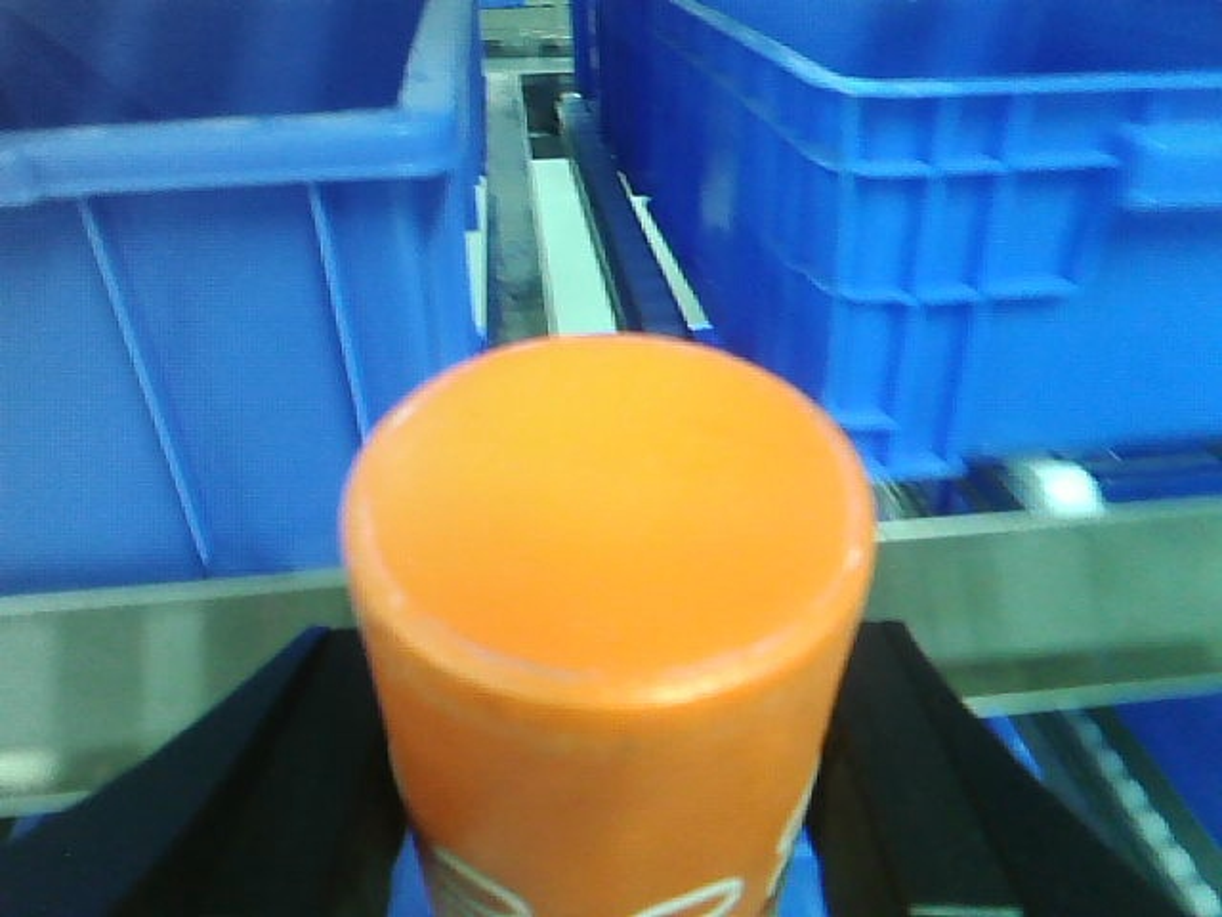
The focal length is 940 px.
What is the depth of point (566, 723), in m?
0.068
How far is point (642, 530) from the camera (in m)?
0.077
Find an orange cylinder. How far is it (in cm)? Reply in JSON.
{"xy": [606, 575], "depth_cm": 7.3}
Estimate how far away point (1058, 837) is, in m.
0.072
